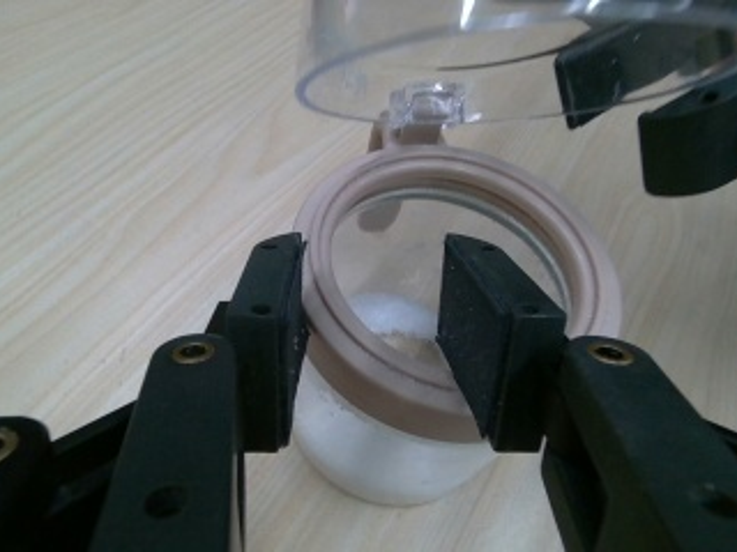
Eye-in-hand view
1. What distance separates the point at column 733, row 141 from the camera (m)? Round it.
0.10m
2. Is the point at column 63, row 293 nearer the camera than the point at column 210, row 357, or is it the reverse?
The point at column 210, row 357
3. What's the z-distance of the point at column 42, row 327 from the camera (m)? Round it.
0.19m
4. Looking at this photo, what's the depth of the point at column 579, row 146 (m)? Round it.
0.31m
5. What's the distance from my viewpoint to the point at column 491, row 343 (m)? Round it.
0.08m
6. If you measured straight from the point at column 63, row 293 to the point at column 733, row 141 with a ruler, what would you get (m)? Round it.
0.23m
